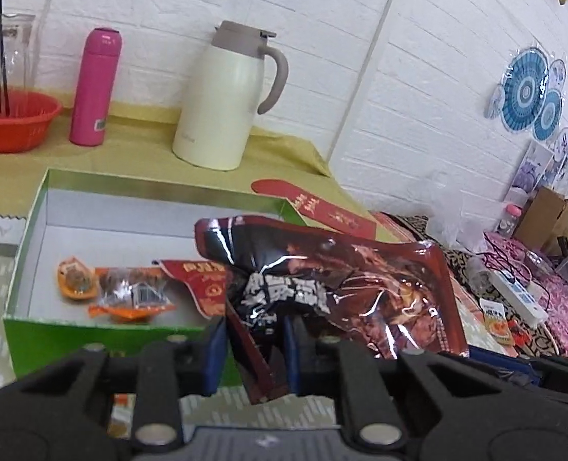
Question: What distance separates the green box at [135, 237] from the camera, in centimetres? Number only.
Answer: 39.5

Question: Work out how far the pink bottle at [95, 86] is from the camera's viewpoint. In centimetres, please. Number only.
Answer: 52.1

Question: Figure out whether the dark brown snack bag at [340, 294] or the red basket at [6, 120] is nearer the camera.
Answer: dark brown snack bag

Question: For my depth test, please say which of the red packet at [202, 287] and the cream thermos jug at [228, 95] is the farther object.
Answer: cream thermos jug

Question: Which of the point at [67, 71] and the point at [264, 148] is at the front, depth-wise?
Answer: point at [67, 71]

